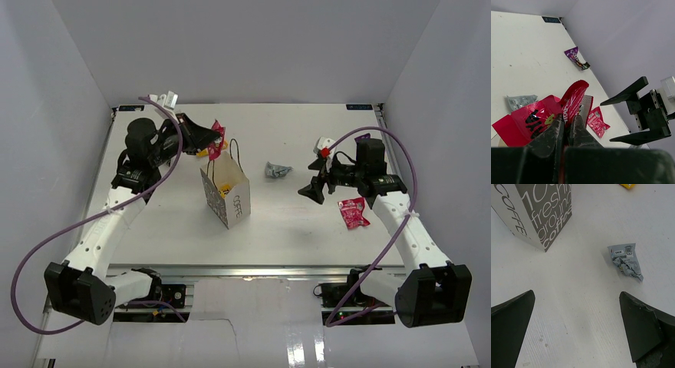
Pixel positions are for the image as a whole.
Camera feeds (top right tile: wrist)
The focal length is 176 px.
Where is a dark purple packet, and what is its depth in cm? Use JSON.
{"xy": [576, 59], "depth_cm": 75.6}
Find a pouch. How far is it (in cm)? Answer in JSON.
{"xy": [533, 119], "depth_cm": 14.2}
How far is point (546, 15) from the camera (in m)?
0.797
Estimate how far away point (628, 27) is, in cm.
74.4
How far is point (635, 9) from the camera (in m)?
0.707
